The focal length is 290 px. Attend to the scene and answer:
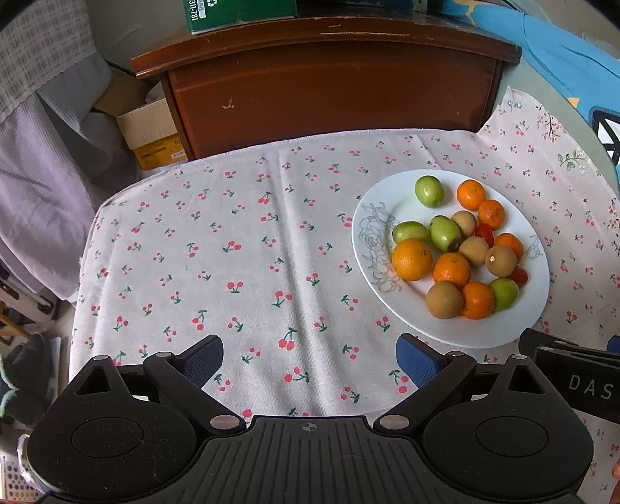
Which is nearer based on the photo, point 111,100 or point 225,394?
point 225,394

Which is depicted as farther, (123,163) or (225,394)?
(123,163)

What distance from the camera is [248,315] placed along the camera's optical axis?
229 mm

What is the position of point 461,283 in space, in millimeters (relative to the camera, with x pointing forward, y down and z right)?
(205, 12, 117)

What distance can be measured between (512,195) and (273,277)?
0.310 meters

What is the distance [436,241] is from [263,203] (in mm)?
177

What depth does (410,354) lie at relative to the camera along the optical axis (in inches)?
4.77

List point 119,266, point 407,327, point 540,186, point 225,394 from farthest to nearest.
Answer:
point 540,186
point 119,266
point 407,327
point 225,394

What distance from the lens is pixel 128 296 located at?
241mm

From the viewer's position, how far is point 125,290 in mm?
244

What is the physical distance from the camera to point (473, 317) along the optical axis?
0.196 metres

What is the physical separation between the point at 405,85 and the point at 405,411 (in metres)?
0.376

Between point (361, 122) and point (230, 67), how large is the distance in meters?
0.186

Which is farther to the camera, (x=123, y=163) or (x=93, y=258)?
(x=123, y=163)

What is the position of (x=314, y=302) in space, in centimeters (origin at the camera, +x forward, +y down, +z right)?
(23.2, 2.8, 0.3)

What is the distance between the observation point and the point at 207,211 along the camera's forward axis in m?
0.298

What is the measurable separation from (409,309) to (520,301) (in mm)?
112

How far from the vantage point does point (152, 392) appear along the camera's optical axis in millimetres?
81

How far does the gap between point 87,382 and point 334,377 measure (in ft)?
0.541

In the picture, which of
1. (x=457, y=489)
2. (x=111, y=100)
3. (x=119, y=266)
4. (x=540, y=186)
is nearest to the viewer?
(x=457, y=489)

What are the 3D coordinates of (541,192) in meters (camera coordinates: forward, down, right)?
(0.284, -0.101, 0.306)

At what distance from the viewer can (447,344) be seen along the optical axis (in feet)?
0.665

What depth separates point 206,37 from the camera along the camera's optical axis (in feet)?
0.689
